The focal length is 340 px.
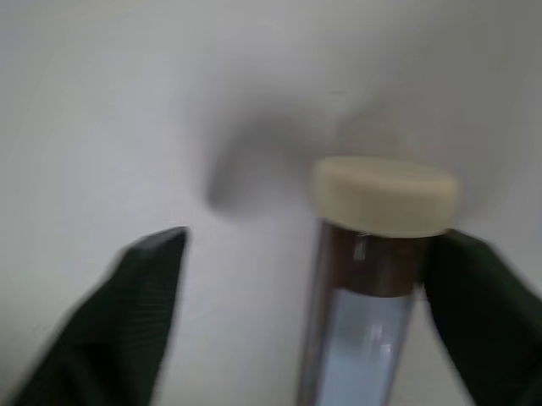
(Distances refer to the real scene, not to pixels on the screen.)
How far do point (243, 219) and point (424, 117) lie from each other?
6.0cm

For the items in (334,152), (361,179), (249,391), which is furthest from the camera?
(249,391)

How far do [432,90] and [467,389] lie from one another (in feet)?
0.233

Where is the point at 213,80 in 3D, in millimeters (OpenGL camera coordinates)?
(-14, 36, -96)

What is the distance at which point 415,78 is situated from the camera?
86 millimetres

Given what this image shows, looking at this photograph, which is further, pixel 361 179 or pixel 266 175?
pixel 266 175

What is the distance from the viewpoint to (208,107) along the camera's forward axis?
99 mm

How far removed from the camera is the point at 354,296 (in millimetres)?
80

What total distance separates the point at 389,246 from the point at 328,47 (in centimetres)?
5.4

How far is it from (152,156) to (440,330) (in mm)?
94

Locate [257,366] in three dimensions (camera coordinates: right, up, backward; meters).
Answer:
(-0.002, -0.057, -0.118)

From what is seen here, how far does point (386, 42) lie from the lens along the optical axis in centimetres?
8.5

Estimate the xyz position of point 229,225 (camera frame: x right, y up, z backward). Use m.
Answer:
(-0.011, -0.006, -0.108)

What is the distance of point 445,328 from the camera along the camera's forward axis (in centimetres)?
7.8

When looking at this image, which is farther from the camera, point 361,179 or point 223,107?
point 223,107

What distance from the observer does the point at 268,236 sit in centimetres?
10.7

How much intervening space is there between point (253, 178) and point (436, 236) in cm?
5.3

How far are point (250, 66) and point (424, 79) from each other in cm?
4.6

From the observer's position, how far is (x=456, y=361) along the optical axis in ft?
0.244

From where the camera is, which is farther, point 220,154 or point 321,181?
point 220,154

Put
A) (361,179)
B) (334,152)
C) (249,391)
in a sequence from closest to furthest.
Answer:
(361,179) < (334,152) < (249,391)

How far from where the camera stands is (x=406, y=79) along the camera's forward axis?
0.087 metres

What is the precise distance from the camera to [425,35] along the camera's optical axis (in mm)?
83
